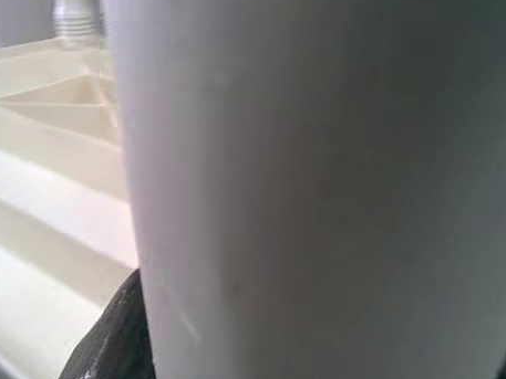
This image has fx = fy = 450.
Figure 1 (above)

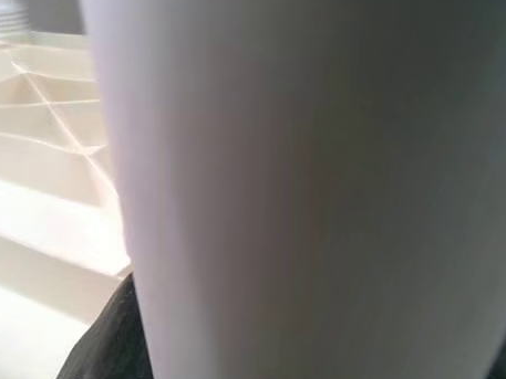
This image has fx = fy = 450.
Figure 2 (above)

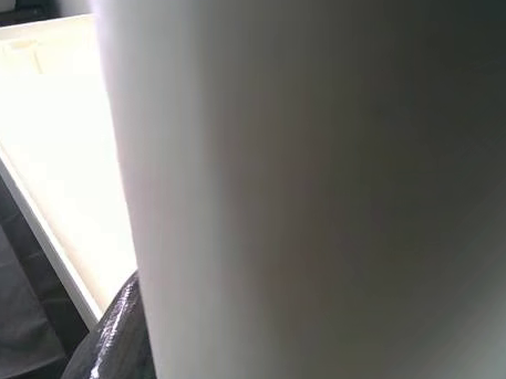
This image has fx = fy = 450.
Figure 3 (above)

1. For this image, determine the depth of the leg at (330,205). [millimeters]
Around 48 mm.
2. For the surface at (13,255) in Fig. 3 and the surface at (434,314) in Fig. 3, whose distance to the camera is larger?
The surface at (13,255) in Fig. 3, by depth.
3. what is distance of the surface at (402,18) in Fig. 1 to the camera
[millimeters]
It's 41 mm away.
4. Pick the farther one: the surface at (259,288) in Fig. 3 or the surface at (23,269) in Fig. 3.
That would be the surface at (23,269) in Fig. 3.
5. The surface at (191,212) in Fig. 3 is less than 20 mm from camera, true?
No
